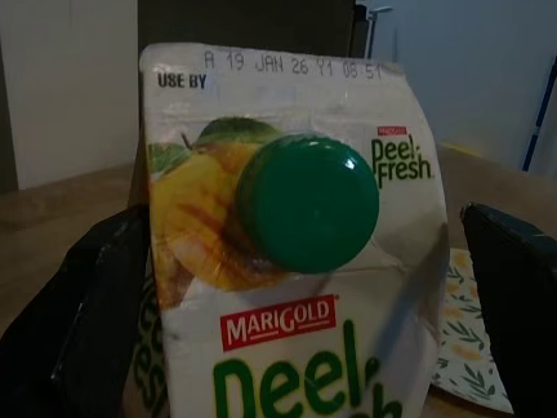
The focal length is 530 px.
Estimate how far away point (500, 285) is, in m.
0.092
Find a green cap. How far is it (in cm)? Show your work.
Pixel: (306, 194)
Edge pixels: (236, 203), (378, 203)
Size in the image = 378 - 236 = 142 px
Physical size ~ 2.7 cm
Distance from the camera = focal length * physical size / size in the image = 530 * 2.7 / 142 = 10.1 cm
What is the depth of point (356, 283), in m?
0.111
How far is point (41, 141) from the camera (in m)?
0.525
